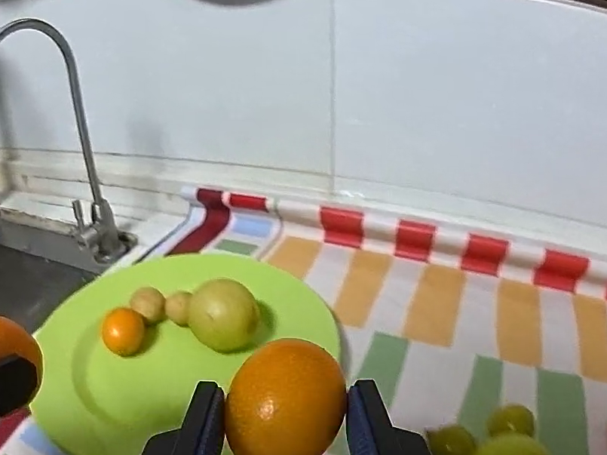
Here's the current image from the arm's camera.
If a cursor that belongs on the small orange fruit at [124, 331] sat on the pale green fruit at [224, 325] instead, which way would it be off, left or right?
Right.
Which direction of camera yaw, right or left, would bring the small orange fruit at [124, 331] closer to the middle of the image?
Left.
